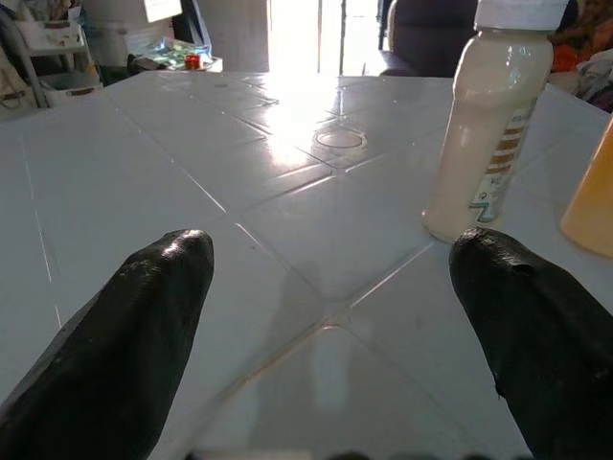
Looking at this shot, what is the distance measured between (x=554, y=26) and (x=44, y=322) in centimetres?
28.5

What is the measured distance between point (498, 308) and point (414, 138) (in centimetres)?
37.6

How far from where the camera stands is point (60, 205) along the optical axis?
0.944ft

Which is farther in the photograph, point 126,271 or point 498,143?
point 498,143

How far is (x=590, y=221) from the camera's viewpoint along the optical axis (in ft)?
0.799

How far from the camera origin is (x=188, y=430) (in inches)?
5.56

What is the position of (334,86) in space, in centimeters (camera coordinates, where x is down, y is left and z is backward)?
(-24.2, -4.4, -65.8)

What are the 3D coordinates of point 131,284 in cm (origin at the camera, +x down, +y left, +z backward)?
(1.0, 3.2, -7.0)

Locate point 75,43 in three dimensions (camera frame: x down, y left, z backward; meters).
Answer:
(-0.677, 0.845, -1.408)

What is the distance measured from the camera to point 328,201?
296 millimetres

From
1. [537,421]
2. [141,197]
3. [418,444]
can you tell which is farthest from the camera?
[141,197]

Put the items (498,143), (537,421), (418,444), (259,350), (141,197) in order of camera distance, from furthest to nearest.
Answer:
1. (141,197)
2. (498,143)
3. (259,350)
4. (418,444)
5. (537,421)

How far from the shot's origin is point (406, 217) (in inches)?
10.87

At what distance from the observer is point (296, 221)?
0.270 m

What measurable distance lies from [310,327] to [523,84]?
0.161 m

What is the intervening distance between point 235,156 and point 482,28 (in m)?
0.242

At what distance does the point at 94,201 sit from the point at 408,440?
0.268 meters

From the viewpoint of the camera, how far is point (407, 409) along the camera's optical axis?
0.489 feet

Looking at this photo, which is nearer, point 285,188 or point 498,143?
point 498,143

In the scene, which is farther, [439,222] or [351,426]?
[439,222]

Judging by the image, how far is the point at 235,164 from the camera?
1.178ft

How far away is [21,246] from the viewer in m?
0.241

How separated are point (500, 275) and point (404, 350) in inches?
4.12
